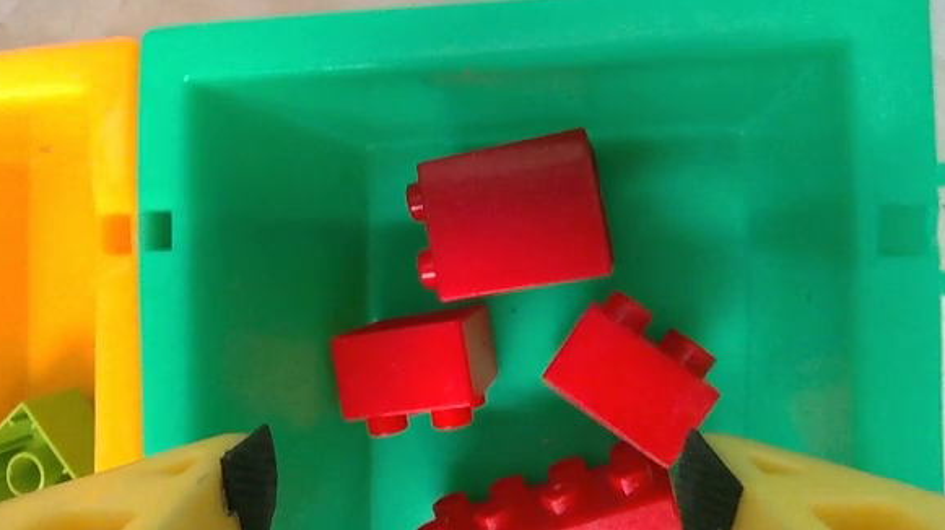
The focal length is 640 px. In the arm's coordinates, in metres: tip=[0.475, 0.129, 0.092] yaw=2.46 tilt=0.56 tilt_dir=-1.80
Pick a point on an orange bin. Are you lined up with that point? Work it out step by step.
Orange bin: at (41, 119)
Going straight down, the gripper lands at: (550, 371)
Error right in the picture ~ -0.096 m
Error up in the picture ~ 0.060 m
Picture right, in the arm's axes = (cos(yaw), sin(yaw)) = (cos(2.46), sin(2.46)) = (-0.777, 0.630)
Picture up, in the arm's axes = (-sin(yaw), cos(yaw)) = (-0.630, -0.777)
Move = error right * picture right + error up * picture up = -0.096 * (-0.777, 0.630) + 0.060 * (-0.630, -0.777) = (0.037, -0.107) m
Goal = tip + move = (0.475, 0.129) + (0.037, -0.107) = (0.512, 0.022) m
Length of the move = sqrt(0.037**2 + (-0.107)**2) = 0.113 m
Lined up (within 0.02 m)? 0.113 >= 0.02, so no
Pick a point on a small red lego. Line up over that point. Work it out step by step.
Small red lego: at (428, 363)
Going straight down, the gripper lands at: (550, 371)
Error right in the picture ~ -0.023 m
Error up in the picture ~ 0.007 m
Picture right, in the arm's axes = (cos(yaw), sin(yaw)) = (cos(2.46), sin(2.46)) = (-0.777, 0.630)
Picture up, in the arm's axes = (-sin(yaw), cos(yaw)) = (-0.630, -0.777)
Move = error right * picture right + error up * picture up = -0.023 * (-0.777, 0.630) + 0.007 * (-0.630, -0.777) = (0.013, -0.020) m
Goal = tip + move = (0.475, 0.129) + (0.013, -0.020) = (0.488, 0.109) m
Length of the move = sqrt(0.013**2 + (-0.020)**2) = 0.024 m
Lined up before moving (within 0.02 m)? 0.024 >= 0.02, so no
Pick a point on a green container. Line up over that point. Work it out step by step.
Green container: at (757, 111)
Going straight down, the gripper lands at: (550, 371)
Error right in the picture ~ 0.048 m
Error up in the picture ~ 0.061 m
Picture right, in the arm's axes = (cos(yaw), sin(yaw)) = (cos(2.46), sin(2.46)) = (-0.777, 0.630)
Picture up, in the arm's axes = (-sin(yaw), cos(yaw)) = (-0.630, -0.777)
Move = error right * picture right + error up * picture up = 0.048 * (-0.777, 0.630) + 0.061 * (-0.630, -0.777) = (-0.076, -0.017) m
Goal = tip + move = (0.475, 0.129) + (-0.076, -0.017) = (0.399, 0.112) m
Length of the move = sqrt((-0.076)**2 + (-0.017)**2) = 0.078 m
Lined up before moving (within 0.02 m)? 0.078 >= 0.02, so no
